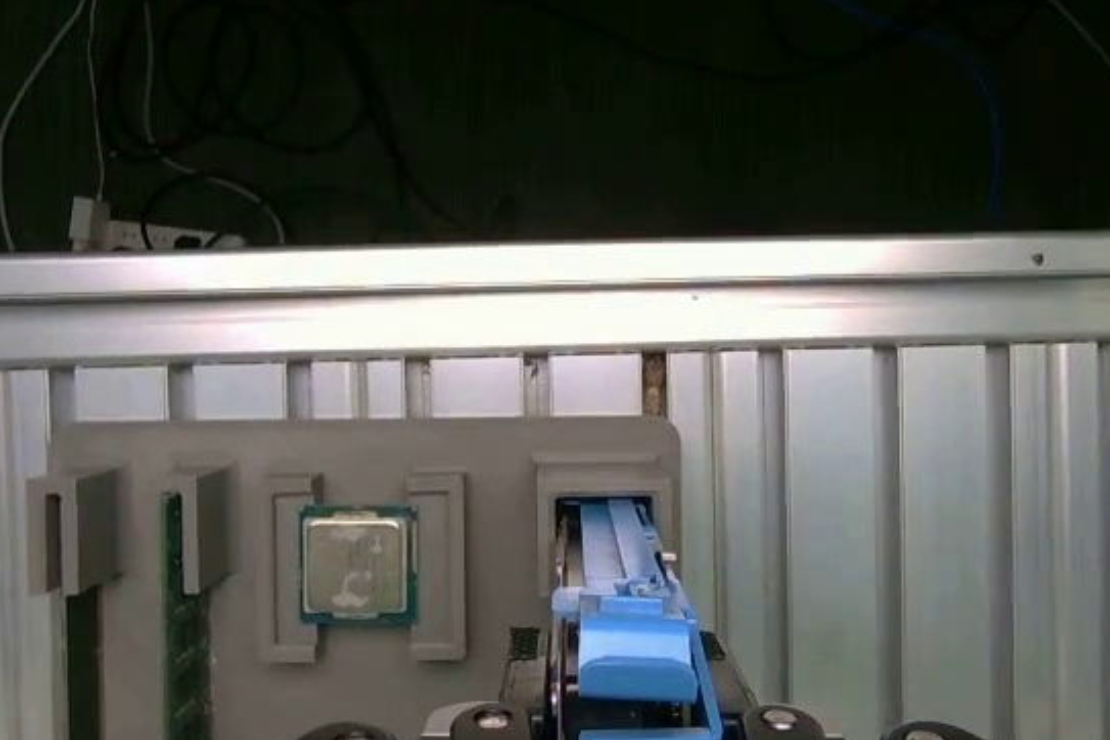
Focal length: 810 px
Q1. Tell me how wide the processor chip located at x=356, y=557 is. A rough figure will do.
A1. 3 cm

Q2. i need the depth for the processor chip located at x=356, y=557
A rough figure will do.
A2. 25 cm

